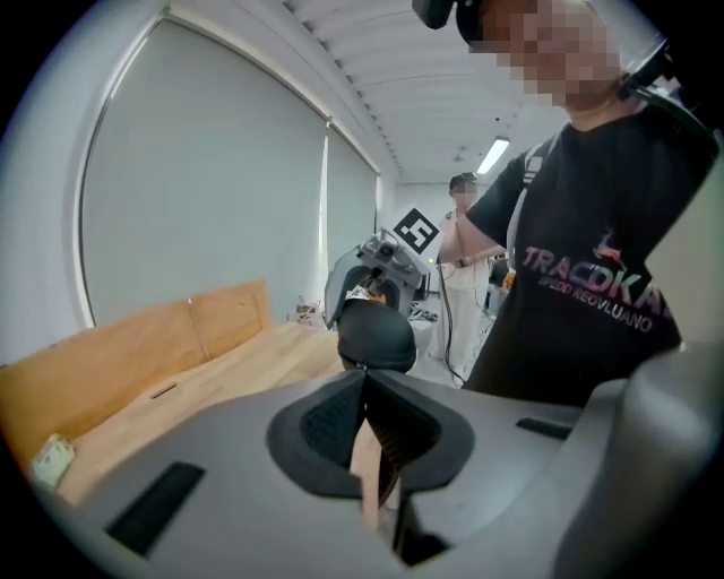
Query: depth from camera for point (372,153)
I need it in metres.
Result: 2.20m
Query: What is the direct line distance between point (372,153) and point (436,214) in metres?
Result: 1.91m
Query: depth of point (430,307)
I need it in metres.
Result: 3.05m
